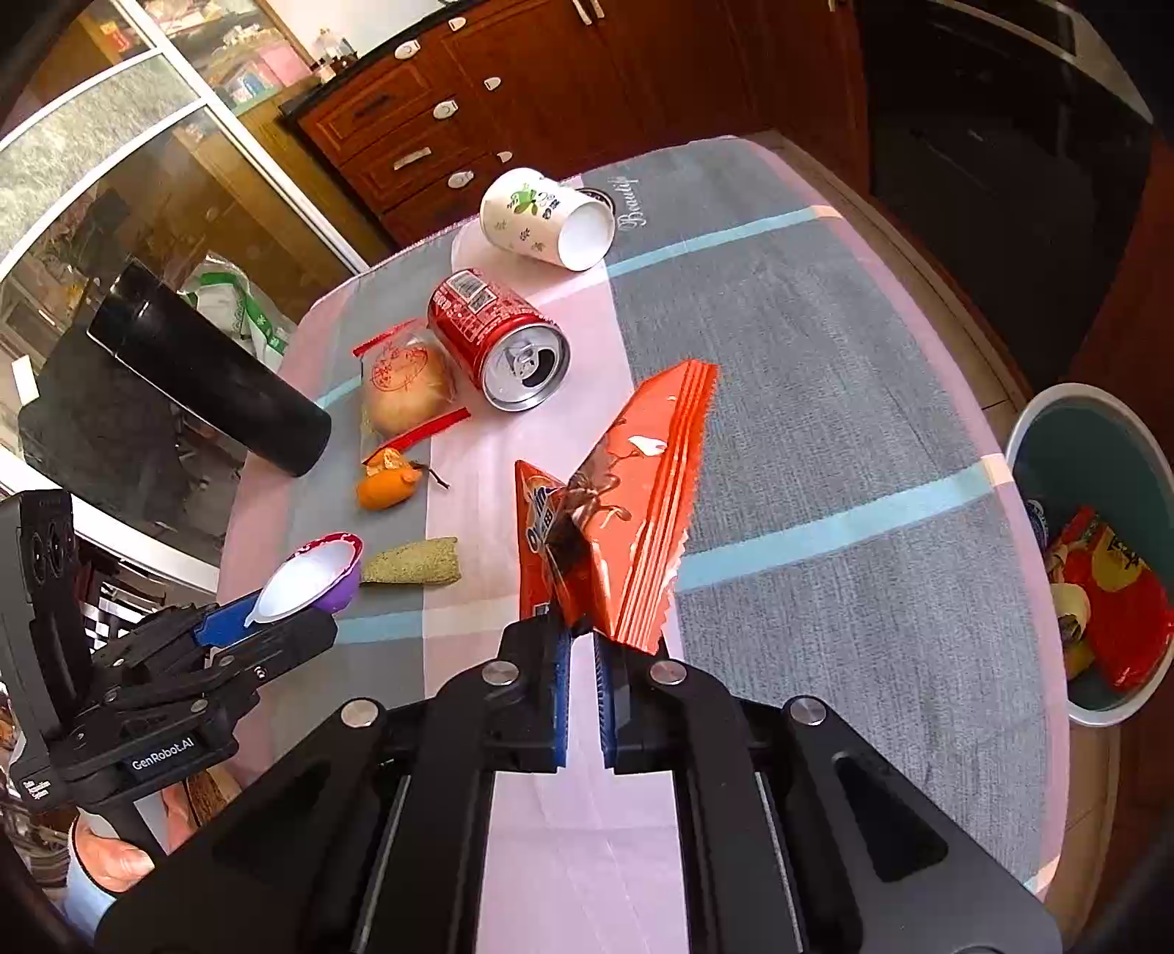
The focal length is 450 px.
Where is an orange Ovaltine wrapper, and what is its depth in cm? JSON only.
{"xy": [623, 515], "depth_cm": 9.5}
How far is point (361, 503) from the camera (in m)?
0.264
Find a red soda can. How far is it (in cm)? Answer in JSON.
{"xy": [497, 337], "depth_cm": 21.9}
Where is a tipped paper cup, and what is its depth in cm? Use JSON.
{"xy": [547, 221], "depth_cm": 26.6}
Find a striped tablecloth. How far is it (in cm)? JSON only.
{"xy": [843, 410], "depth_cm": 18.7}
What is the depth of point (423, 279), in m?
0.387
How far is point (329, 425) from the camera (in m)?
0.343
